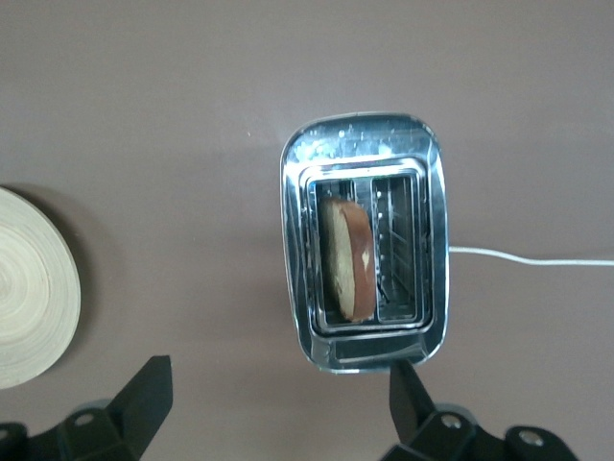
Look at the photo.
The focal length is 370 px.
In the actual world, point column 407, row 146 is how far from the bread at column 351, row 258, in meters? Around 0.117 m, point to point.
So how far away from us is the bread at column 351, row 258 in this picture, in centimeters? I'd estimate 30.4 cm.
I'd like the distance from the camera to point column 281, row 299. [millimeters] 546 mm or so.
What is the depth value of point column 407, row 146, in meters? 0.335 m or so.
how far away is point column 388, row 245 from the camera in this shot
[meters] Close to 0.421 m.
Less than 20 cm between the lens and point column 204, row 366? No
